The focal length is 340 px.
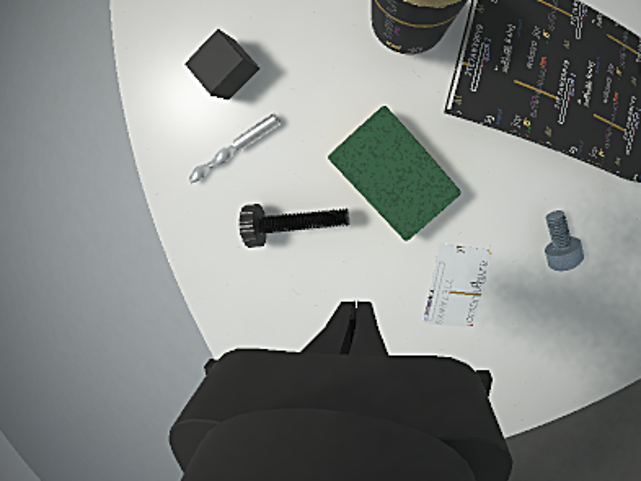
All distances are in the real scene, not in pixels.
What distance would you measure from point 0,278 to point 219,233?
2146 millimetres

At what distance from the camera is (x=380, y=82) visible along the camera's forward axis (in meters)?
0.272

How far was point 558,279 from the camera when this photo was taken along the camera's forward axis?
296 mm

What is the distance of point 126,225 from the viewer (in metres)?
1.159

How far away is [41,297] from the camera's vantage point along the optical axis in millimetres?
1379

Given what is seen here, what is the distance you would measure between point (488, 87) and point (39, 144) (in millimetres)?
1690

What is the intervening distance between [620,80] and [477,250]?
0.735 ft

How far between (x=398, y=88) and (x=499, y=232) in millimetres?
164

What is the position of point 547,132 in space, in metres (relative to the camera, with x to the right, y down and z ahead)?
(0.188, -0.091, 0.234)

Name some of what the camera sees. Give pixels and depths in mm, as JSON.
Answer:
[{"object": "sponge", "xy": [395, 173], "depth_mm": 263}, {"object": "bolt", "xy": [291, 222], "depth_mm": 293}, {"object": "book", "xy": [557, 74], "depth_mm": 218}, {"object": "card", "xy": [457, 286], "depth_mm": 313}, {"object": "block", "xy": [222, 66], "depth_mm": 249}]

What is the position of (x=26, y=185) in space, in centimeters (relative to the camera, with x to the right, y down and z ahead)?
(-141.0, -22.6, 121.1)

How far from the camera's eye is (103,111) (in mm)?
1053

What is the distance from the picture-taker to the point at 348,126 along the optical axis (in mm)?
288

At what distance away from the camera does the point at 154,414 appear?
1448mm

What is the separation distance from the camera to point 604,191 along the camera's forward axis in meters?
0.262
